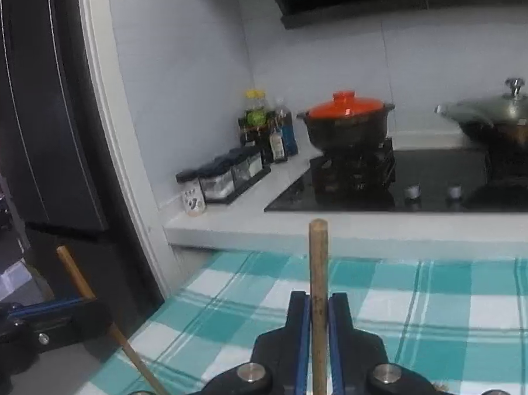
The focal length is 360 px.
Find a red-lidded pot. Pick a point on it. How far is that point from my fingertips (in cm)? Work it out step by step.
Where the fingertips would meet: at (319, 305), depth ≈ 12.9 cm
Red-lidded pot: at (350, 122), depth ≈ 81.5 cm
Ahead = object depth − fingertip depth = 81.5 − 12.9 = 68.6 cm
Right of the fingertips ≈ 7.7 cm
Down from the fingertips ≈ -23.0 cm
Distance = √(ahead² + right² + down²) = √(68.6² + 7.7² + (-23.0)²) = 72.8 cm
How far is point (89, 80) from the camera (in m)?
0.647
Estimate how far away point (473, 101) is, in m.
0.770
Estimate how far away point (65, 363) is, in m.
1.424
